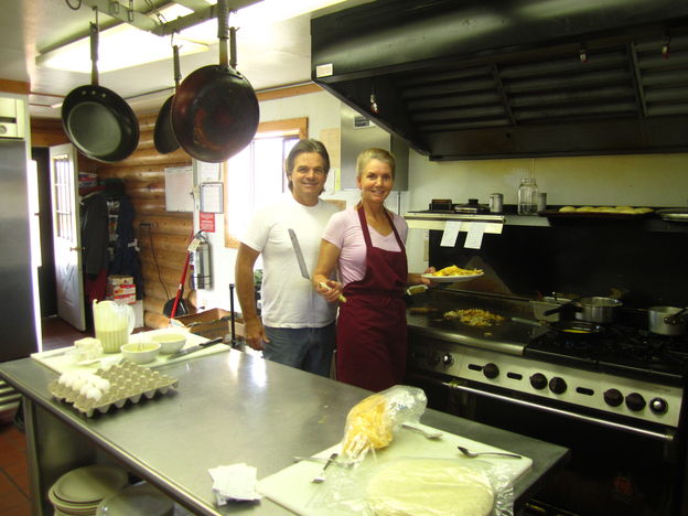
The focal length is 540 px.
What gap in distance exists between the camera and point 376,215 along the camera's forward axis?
2412 mm

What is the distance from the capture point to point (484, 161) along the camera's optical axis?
2.98 meters

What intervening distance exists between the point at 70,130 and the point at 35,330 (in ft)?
7.27

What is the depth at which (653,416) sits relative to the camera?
192cm

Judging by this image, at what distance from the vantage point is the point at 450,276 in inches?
107

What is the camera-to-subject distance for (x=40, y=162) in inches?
258

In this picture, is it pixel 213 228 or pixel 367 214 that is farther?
pixel 213 228

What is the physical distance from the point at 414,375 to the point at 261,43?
191 centimetres

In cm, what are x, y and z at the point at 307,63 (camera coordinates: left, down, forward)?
(23, -121, 334)

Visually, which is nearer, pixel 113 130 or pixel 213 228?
pixel 113 130

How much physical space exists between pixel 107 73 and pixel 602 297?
11.3ft

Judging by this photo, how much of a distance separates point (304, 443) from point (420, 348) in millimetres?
1280

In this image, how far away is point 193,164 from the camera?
5103 millimetres

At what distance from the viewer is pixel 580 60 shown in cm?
214

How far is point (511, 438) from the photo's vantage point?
4.52ft

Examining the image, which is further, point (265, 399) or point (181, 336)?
point (181, 336)

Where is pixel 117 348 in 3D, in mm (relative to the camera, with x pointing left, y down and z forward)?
(841, 338, 2003)

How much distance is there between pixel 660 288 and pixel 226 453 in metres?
2.10

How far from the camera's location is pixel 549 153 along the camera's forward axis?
2.67 meters

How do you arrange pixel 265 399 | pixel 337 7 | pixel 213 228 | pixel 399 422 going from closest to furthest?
pixel 399 422, pixel 265 399, pixel 337 7, pixel 213 228

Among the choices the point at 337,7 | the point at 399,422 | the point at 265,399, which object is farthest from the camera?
the point at 337,7

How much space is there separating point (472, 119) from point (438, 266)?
2.81 feet

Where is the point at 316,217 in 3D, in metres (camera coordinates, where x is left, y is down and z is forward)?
(0.12, -0.18, 2.47)
